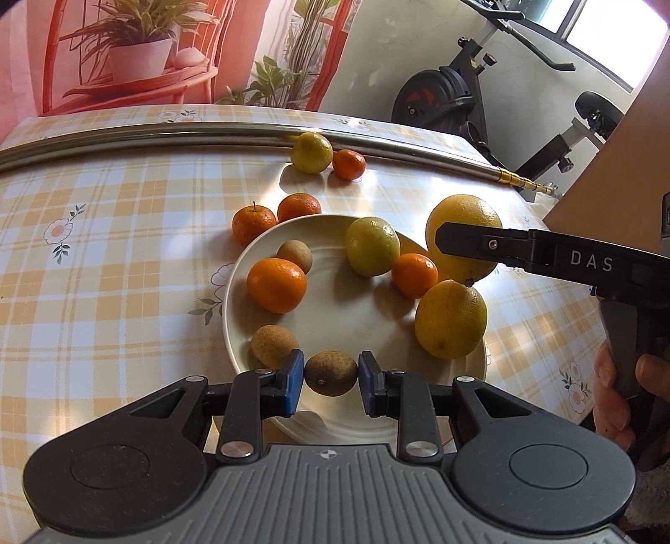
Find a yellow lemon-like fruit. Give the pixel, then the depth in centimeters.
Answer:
(450, 320), 19.9 centimeters

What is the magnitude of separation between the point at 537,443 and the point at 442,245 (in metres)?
0.14

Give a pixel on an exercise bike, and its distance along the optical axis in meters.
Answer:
[444, 96], 1.060 meters

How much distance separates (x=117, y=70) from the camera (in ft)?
1.26

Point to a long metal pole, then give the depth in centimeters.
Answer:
(168, 136), 28.0 centimeters

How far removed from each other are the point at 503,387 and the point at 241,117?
17.70 inches

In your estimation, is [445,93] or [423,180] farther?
[445,93]

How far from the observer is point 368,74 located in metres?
1.27

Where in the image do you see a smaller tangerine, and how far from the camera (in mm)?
(415, 275), 244 mm

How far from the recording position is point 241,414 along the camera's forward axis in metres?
0.07

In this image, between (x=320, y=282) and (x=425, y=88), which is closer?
(x=320, y=282)

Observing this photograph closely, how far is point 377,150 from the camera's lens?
0.39 metres

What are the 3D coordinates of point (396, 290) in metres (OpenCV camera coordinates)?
(0.057, 0.005, 0.261)

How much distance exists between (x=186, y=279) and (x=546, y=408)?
34.2 cm

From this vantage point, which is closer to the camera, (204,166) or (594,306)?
(204,166)

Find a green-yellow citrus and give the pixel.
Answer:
[312, 152]

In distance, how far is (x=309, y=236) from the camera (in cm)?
25.0

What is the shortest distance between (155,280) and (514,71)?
1558mm

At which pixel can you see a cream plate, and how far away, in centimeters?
(348,318), 23.0 centimeters

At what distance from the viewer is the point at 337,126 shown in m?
0.44

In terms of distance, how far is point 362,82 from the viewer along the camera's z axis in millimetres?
1300

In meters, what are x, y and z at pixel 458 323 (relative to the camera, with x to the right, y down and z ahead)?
(0.087, 0.027, 0.198)

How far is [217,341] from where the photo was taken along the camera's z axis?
0.19 metres
